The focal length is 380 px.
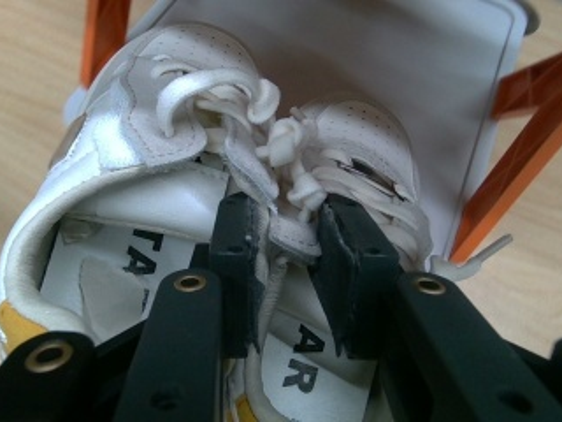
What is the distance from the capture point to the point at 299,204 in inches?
4.07

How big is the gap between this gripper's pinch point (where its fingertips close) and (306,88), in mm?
160

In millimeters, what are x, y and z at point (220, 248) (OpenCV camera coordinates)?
(-12, 8, 76)

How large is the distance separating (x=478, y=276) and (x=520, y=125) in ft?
0.385

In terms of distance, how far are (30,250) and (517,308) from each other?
0.234 meters

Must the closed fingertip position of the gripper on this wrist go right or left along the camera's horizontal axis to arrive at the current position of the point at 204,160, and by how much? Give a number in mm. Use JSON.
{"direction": "left", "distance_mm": 22}

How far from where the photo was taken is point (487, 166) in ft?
0.782

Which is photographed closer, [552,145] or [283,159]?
[283,159]

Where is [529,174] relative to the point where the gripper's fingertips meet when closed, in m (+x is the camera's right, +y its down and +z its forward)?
(0.112, -0.025, 0.069)

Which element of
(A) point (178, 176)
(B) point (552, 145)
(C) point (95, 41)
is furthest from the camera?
(C) point (95, 41)

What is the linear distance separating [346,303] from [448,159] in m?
0.188

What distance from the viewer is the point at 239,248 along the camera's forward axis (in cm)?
7.7

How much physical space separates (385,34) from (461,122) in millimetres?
83

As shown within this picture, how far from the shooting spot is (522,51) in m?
0.298

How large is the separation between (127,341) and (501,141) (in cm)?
26.9

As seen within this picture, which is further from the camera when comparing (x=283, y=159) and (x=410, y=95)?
(x=410, y=95)

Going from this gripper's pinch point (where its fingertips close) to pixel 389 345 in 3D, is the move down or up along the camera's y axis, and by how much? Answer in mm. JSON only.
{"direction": "down", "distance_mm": 18}

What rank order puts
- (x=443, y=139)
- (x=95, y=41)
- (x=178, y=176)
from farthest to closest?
(x=443, y=139)
(x=95, y=41)
(x=178, y=176)

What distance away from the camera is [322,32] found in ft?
0.878

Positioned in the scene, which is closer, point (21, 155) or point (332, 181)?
point (332, 181)

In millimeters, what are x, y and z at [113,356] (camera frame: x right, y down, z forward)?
(-29, 25, 64)

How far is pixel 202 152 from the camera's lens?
10.0 cm

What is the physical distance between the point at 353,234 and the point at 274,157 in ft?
0.106

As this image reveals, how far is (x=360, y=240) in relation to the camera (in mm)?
82

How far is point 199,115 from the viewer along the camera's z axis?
104 millimetres

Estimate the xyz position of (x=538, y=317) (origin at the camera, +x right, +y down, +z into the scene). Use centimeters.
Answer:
(14.0, 5.8, 21.6)

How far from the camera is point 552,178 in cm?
25.5
